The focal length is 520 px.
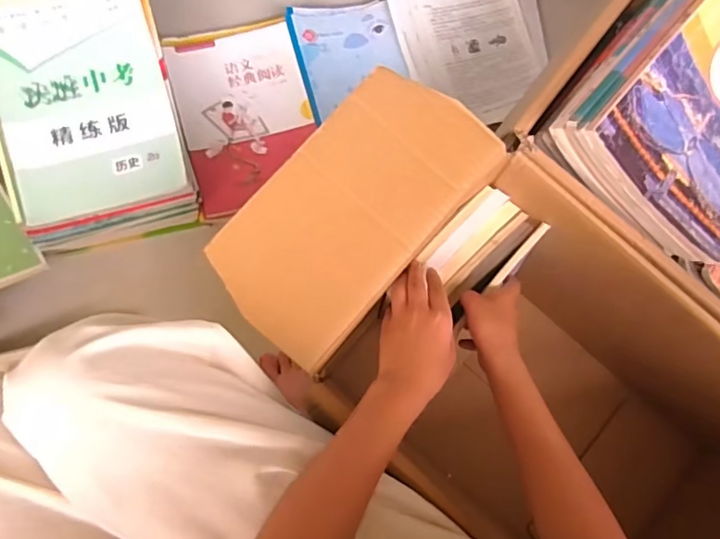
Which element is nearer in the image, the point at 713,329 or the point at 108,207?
the point at 713,329

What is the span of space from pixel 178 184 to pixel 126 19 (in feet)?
0.75

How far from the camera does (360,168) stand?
1.567 feet

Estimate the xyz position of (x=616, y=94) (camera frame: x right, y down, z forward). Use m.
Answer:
(0.239, -0.161, 0.472)

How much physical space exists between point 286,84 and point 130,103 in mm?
222

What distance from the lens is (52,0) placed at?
0.72 meters

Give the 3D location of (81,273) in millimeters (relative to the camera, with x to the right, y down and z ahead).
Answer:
(-396, 8, 784)

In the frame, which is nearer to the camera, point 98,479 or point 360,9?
point 98,479

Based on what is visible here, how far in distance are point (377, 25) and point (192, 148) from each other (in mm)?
349

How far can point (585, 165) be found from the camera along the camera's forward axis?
1.647 feet

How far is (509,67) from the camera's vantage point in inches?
32.87

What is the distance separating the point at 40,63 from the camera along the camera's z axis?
2.297 ft

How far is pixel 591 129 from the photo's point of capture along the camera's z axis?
1.533ft

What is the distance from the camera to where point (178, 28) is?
910 millimetres

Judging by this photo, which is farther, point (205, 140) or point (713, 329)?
point (205, 140)

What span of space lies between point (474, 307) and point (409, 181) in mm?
139

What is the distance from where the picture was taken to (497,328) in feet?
1.57

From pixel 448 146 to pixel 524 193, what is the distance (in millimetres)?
126

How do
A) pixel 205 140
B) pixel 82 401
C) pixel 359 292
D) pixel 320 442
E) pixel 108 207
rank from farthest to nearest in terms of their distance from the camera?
pixel 205 140 > pixel 108 207 > pixel 359 292 > pixel 320 442 > pixel 82 401

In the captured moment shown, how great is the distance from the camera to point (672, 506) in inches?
26.03

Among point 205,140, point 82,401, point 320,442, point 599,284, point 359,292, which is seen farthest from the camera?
point 205,140

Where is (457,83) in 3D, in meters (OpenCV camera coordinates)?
(0.155, -0.290, 0.823)

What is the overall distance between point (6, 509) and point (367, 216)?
0.34 m
